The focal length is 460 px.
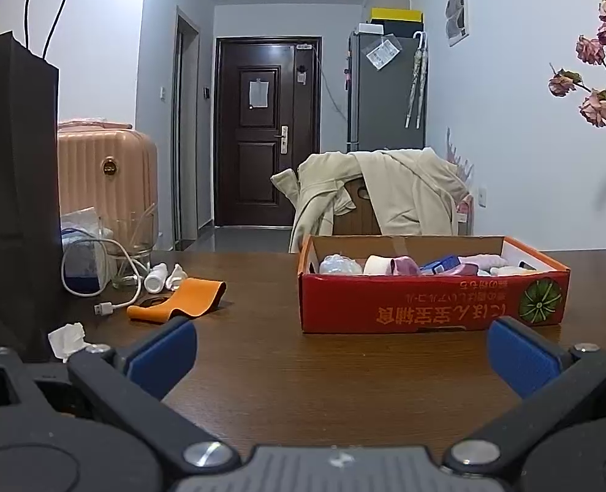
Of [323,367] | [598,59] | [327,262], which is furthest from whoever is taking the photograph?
[598,59]

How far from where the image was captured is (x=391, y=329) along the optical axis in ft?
1.680

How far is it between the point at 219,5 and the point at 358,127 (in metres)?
2.644

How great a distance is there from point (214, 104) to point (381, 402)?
4.875 meters

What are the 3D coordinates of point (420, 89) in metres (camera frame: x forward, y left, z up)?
(3.119, -0.844, 1.139)

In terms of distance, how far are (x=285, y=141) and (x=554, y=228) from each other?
12.629 feet

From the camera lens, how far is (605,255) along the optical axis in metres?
0.825

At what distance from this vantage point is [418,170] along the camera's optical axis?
4.484 feet

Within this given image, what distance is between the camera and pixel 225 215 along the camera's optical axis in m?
5.068

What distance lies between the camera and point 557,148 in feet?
4.373

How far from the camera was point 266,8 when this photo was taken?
14.973 ft

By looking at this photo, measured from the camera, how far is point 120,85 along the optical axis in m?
2.697

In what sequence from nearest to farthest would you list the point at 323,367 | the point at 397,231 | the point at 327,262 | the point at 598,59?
the point at 323,367, the point at 327,262, the point at 598,59, the point at 397,231

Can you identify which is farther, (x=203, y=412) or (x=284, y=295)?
(x=284, y=295)

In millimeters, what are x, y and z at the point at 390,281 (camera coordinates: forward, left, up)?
(499, -95, -40)

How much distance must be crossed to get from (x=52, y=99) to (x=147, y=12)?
8.795ft

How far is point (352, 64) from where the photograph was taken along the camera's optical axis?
123.52 inches

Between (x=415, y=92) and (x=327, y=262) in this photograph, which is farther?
(x=415, y=92)

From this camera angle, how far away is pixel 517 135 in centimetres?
165.4

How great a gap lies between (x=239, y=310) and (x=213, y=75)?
15.404 feet

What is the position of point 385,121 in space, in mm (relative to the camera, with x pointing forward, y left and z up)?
(3197, -595, 905)

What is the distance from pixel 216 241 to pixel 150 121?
5.314ft

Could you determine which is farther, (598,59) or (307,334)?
(598,59)
